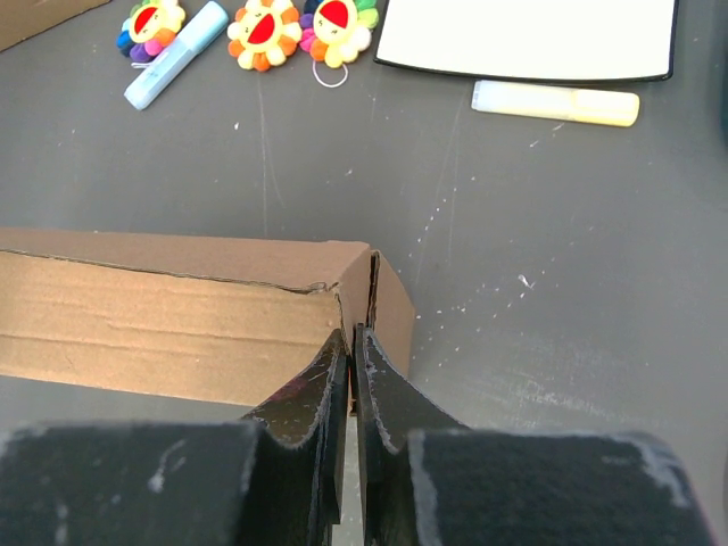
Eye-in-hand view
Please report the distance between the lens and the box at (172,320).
Roughly 0.171 m

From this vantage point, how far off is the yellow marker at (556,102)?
Roughly 0.327 m

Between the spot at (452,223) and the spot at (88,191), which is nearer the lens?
The spot at (452,223)

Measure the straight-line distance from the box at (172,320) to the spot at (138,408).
Roughly 0.242 m

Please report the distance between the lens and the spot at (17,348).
Roughly 0.180 m

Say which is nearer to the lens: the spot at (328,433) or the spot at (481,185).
The spot at (328,433)

